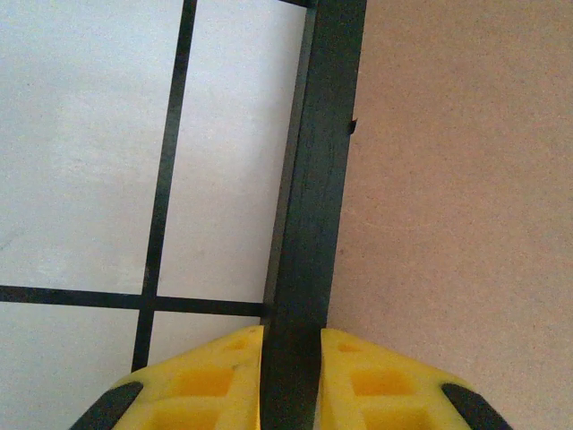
the surface at (162,34) depth estimate (millimeters)	104
the surface at (226,28) depth estimate (millimeters)	109
the surface at (164,30) depth estimate (millimeters)	104
